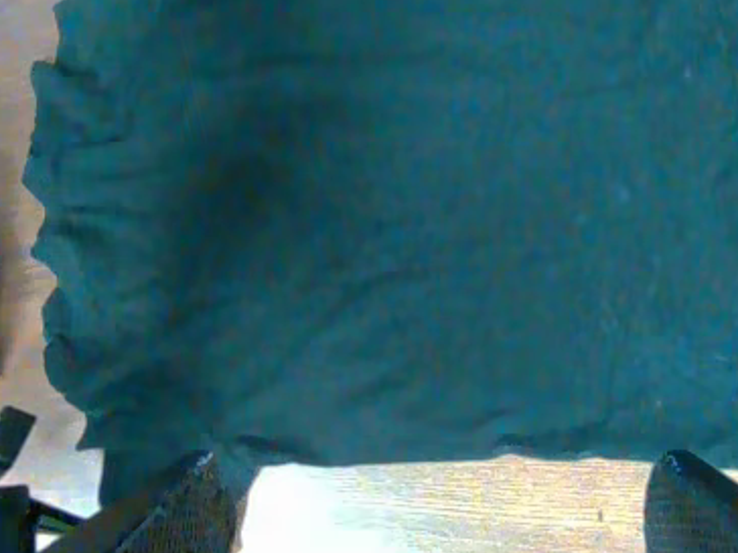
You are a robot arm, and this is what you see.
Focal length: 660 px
Along the gripper's pointing direction, the cloth at <432, 183> lies ahead of the fingertips by 30 centimetres.
